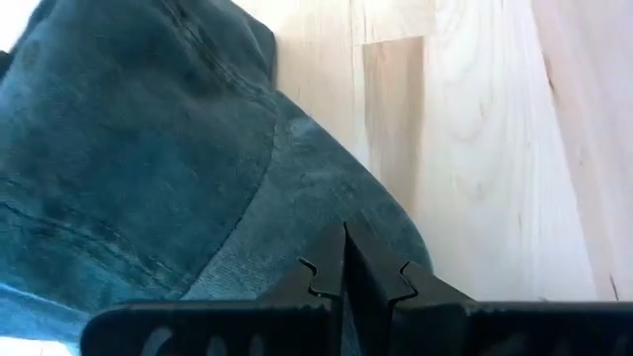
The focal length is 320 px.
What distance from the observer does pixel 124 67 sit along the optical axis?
0.401 ft

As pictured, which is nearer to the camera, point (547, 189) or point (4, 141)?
point (4, 141)

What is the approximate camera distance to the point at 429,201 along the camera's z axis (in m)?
0.15

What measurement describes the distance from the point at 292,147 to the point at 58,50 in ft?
0.30

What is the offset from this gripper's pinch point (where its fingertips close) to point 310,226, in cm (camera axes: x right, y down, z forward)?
(-1.4, -0.1, 1.7)

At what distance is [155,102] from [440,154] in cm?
12.8

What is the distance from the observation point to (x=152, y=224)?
0.12m

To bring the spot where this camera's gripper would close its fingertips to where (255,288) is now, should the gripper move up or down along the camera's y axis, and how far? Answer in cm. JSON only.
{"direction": "down", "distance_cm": 2.1}

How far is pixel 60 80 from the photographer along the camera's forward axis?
0.367ft

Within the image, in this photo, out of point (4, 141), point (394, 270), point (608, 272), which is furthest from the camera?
point (608, 272)

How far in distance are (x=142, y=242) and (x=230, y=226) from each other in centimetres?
3.2

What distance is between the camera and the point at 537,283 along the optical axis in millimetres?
132

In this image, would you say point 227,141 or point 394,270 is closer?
point 394,270

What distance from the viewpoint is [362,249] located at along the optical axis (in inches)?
3.17

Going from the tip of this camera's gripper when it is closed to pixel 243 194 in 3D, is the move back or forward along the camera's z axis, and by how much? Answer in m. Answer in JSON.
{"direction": "forward", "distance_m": 0.021}

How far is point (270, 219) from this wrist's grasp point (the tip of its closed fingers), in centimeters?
3.5

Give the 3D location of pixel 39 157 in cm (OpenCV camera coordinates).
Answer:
(-9.4, -0.8, 10.7)

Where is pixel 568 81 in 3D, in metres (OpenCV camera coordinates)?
(0.119, -0.048, 0.151)

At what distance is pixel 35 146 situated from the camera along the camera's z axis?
0.11 metres

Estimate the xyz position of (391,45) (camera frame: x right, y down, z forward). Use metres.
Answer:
(0.040, -0.075, 0.177)

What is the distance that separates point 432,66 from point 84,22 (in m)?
0.15

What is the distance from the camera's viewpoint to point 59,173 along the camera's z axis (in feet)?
0.36

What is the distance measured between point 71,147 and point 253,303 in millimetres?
114

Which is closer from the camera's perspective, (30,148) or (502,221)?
(30,148)

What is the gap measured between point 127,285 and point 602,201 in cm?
19.3

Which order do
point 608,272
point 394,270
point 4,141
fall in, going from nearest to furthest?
point 394,270 < point 4,141 < point 608,272

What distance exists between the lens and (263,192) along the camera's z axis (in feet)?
0.43
